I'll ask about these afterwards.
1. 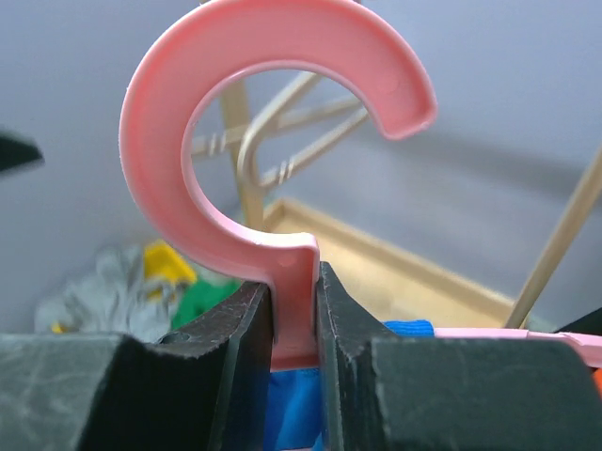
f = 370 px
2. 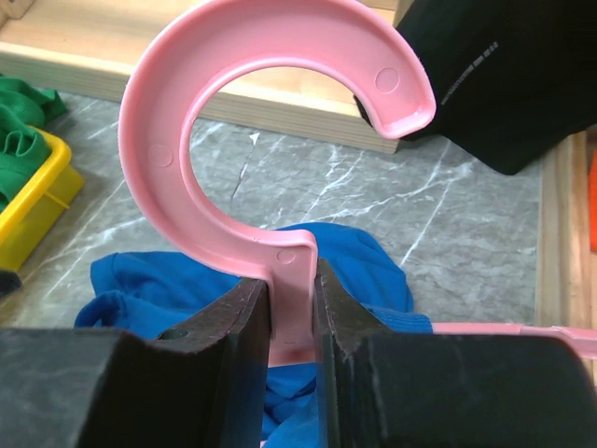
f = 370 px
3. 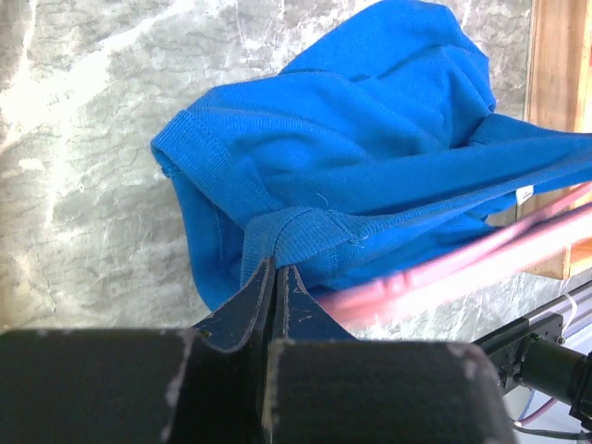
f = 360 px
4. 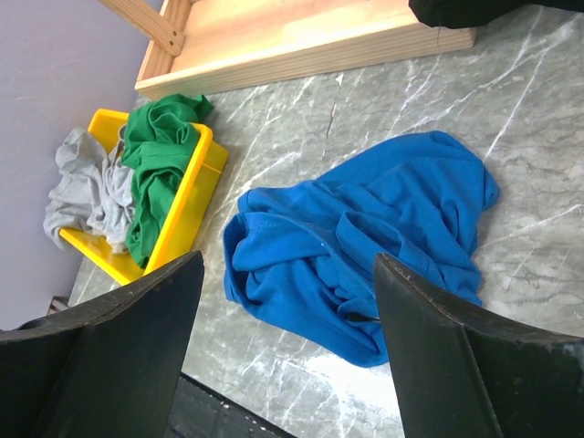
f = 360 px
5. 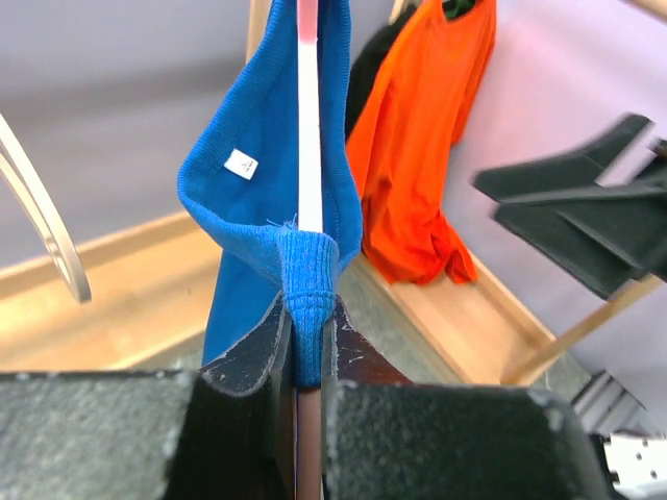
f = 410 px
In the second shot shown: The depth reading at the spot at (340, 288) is four inches.
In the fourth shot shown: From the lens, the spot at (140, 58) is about thirty-two inches away.
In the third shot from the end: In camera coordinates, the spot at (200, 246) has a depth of eight inches.
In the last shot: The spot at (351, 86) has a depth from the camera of twenty inches.
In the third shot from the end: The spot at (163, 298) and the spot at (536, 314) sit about nineteen inches from each other.
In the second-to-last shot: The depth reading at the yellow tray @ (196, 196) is twenty inches.
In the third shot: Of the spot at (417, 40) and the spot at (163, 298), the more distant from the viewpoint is the spot at (417, 40).
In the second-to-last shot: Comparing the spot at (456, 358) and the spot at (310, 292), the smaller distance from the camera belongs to the spot at (456, 358).
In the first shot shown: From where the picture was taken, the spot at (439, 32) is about twenty-two inches away.
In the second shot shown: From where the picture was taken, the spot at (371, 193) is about fifteen inches away.
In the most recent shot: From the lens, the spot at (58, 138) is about twenty-three inches away.
